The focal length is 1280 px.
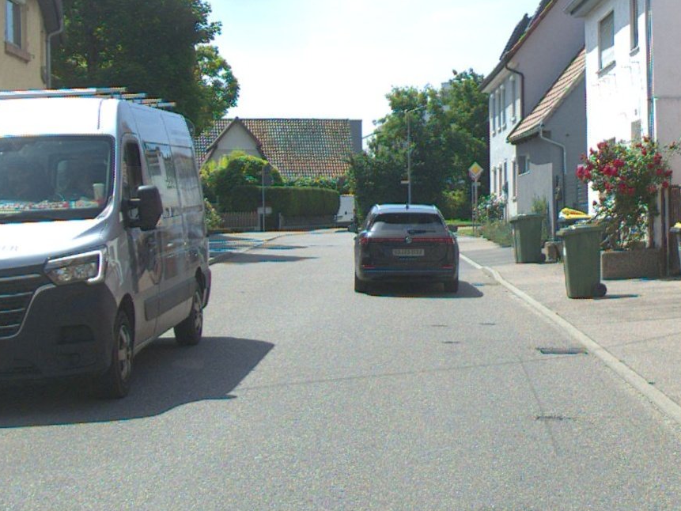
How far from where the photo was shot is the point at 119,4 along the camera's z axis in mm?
37892

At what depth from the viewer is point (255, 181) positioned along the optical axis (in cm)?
7243

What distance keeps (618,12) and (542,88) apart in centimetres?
1696

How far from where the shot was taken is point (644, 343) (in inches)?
524

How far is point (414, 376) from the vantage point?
449 inches

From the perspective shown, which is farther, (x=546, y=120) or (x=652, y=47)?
(x=546, y=120)

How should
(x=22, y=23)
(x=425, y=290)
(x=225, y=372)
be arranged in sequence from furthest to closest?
(x=22, y=23)
(x=425, y=290)
(x=225, y=372)

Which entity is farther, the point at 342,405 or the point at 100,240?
the point at 100,240

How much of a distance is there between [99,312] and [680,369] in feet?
16.6

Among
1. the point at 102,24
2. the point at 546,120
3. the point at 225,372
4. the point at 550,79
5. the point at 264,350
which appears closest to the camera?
the point at 225,372

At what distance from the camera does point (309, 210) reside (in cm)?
7288

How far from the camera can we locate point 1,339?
10185 millimetres

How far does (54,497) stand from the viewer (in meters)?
7.08

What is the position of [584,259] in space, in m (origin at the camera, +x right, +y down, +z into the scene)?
(3.72, 0.07, 19.24)

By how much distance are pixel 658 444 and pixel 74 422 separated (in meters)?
4.18

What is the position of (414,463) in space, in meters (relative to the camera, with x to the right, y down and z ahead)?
(0.44, 1.19, 7.73)

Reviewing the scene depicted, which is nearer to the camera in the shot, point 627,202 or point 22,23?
point 627,202

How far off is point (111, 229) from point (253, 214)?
54.2 metres

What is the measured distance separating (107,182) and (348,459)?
17.2ft

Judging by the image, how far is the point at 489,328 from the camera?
1549 centimetres

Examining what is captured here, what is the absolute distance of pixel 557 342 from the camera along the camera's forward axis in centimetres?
1415

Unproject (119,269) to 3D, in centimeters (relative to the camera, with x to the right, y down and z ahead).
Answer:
(-177, 10, 1056)

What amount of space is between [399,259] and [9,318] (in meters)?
11.0
